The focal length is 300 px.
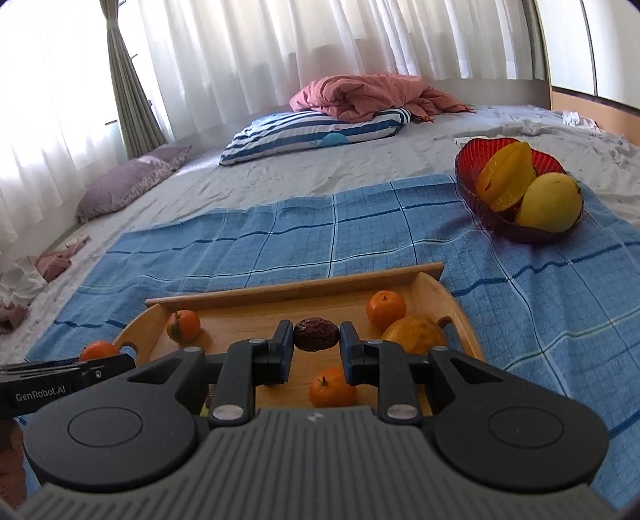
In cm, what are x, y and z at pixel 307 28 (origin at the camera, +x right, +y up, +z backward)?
(-4.9, 113.2, -117.9)

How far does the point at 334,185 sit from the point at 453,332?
1.513ft

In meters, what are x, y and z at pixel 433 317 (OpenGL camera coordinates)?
(0.104, -0.055, -0.249)

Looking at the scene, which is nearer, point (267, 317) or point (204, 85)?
point (267, 317)

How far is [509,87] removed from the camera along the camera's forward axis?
117.7 cm

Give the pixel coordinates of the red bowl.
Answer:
(480, 152)

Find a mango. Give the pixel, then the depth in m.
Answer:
[549,202], 0.284 m

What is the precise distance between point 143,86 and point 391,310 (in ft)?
6.009

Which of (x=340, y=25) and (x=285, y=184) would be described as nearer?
(x=285, y=184)

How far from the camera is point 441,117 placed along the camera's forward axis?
107.7 cm

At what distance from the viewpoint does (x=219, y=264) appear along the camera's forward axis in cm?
43.8

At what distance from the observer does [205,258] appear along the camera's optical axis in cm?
46.1

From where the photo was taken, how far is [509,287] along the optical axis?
267mm

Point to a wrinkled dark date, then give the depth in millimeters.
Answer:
(315,339), 139 millimeters

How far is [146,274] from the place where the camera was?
0.445m

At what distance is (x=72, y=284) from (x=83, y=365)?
1.961ft

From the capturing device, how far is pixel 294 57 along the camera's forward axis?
127.5 centimetres

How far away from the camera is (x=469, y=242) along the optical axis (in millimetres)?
343

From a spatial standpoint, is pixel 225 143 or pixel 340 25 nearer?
pixel 340 25

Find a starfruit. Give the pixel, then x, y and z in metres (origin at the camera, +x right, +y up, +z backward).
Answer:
(506,176), at (0.267, 0.111, -0.350)

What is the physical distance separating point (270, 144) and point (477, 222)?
2.691ft
